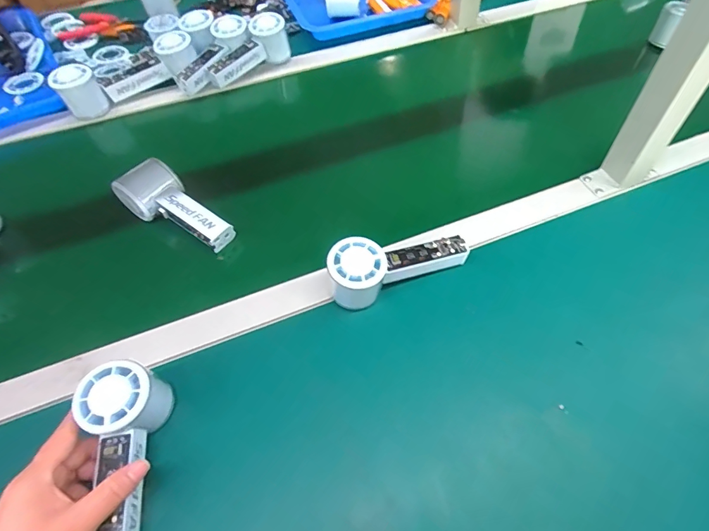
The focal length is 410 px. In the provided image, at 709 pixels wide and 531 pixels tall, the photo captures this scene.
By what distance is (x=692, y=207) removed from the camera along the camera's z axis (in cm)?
47.3

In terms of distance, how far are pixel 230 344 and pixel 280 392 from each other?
70 mm

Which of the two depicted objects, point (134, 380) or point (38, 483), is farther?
point (134, 380)

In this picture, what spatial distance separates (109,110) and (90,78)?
0.05m

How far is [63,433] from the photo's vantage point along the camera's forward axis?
0.34m

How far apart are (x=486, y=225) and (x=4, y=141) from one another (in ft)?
2.25

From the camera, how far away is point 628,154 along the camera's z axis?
1.525 ft

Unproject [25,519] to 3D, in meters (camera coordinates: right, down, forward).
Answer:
(-0.220, 0.171, 0.299)

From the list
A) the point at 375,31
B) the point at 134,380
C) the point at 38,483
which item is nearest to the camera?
the point at 38,483

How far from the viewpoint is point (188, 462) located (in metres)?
0.39

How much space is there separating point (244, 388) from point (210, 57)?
53.8cm

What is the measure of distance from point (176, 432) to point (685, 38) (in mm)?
599

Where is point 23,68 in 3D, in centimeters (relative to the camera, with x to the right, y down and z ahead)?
(-53.3, -32.0, 72.2)

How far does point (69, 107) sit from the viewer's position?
652 mm

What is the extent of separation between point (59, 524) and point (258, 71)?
25.71 inches

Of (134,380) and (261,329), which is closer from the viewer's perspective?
(134,380)

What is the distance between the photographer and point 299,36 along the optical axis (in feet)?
2.54

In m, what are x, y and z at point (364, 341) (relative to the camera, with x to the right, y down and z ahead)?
(0.013, 0.081, 0.442)

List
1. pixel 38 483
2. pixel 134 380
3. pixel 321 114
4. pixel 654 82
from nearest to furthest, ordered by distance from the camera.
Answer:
pixel 38 483 → pixel 134 380 → pixel 654 82 → pixel 321 114

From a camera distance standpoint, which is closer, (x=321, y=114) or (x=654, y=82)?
(x=654, y=82)

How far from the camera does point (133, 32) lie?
781mm

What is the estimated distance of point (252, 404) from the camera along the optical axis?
0.42 m

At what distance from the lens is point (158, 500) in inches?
14.59
